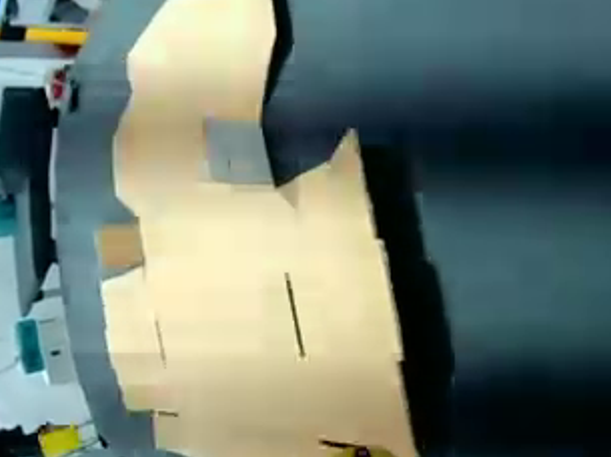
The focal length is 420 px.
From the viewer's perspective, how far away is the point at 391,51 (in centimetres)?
17.7

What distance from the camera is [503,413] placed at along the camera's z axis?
0.451ft

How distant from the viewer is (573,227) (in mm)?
122

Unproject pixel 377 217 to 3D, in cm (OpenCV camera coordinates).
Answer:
(3.2, -0.5, 18.3)

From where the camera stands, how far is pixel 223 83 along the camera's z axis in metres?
0.271

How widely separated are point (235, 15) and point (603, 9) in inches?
8.94

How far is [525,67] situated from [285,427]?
0.225 meters

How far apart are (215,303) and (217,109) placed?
0.132 m

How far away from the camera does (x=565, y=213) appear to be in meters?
0.124

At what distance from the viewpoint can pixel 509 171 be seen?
14.0 centimetres

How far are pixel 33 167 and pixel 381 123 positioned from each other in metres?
1.411

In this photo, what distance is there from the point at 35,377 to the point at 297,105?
121.57 inches

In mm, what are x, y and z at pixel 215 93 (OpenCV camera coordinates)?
(-64, -95, 279)

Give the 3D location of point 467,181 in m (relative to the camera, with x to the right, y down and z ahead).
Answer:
(0.061, -0.019, 0.152)

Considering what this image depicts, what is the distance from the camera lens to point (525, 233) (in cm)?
13.5

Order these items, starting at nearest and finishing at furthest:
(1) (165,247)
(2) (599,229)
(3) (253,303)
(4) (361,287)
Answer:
(2) (599,229), (4) (361,287), (3) (253,303), (1) (165,247)

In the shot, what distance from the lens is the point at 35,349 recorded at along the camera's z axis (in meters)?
2.288

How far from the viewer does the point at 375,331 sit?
0.543ft

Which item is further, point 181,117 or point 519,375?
point 181,117

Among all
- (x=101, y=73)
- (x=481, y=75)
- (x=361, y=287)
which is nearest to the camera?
(x=481, y=75)

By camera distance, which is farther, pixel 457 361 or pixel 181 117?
pixel 181 117

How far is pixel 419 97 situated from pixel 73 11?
372.9 cm

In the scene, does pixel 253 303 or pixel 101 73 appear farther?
pixel 101 73
